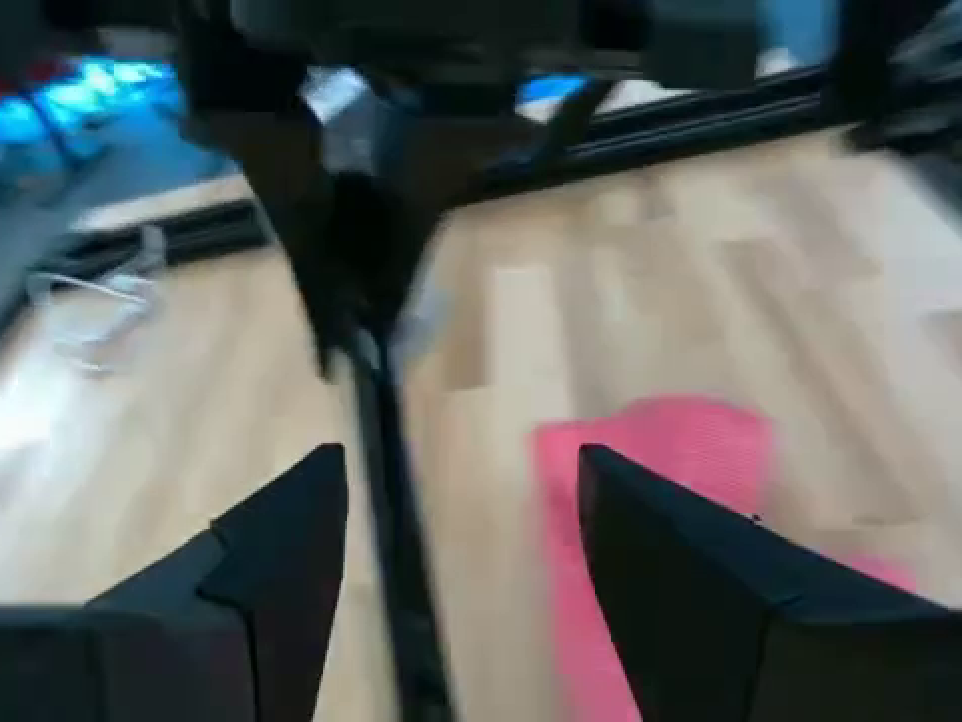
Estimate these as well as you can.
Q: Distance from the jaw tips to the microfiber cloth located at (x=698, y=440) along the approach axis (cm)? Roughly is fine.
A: Roughly 14 cm
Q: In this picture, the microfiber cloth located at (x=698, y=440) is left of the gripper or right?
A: Right
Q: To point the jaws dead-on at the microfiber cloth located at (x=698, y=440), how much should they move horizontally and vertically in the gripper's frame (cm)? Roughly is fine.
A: 11 cm to the right, then 6 cm down
